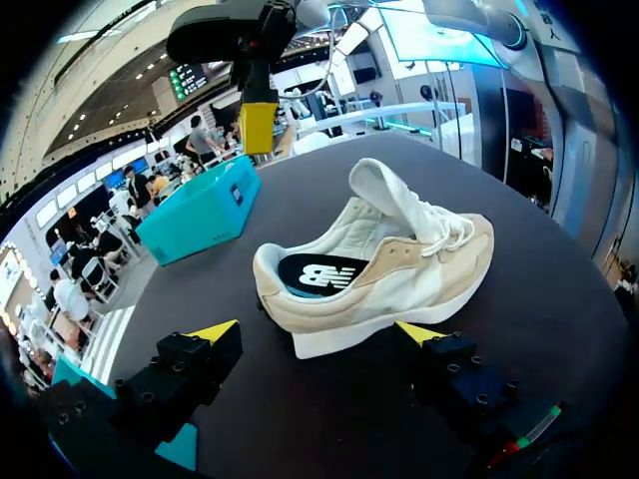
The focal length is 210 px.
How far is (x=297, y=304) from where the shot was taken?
16.2cm

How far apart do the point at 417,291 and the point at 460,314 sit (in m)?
0.08

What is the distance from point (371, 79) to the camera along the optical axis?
4391 mm

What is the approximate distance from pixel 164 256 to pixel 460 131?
2245 mm

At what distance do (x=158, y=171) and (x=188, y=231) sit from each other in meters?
6.40

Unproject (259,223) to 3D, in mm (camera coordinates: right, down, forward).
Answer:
(-142, -53, 503)

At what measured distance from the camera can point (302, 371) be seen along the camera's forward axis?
198 mm

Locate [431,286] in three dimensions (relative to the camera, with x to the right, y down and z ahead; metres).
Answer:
(0.104, 0.038, 0.169)

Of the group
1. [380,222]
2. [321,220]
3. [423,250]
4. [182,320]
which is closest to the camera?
[423,250]

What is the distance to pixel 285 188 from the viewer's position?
64.1 cm

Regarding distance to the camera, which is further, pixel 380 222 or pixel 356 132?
pixel 356 132

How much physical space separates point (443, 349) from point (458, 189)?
0.43 metres

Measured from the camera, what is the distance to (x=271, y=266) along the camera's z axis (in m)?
0.17

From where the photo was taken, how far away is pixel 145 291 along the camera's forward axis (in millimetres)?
427

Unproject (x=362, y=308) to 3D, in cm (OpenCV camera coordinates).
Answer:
(3.7, 5.2, 16.2)

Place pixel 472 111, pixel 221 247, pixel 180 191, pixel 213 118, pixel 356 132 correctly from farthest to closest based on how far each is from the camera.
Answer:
pixel 213 118
pixel 356 132
pixel 472 111
pixel 180 191
pixel 221 247

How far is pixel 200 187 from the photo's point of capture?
29.05 inches

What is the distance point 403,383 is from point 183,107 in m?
8.72

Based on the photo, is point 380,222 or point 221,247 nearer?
point 380,222

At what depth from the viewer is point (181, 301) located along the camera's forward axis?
1.148ft

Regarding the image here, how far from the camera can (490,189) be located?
0.34 m

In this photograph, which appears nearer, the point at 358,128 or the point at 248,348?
the point at 248,348

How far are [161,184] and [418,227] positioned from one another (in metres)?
5.96
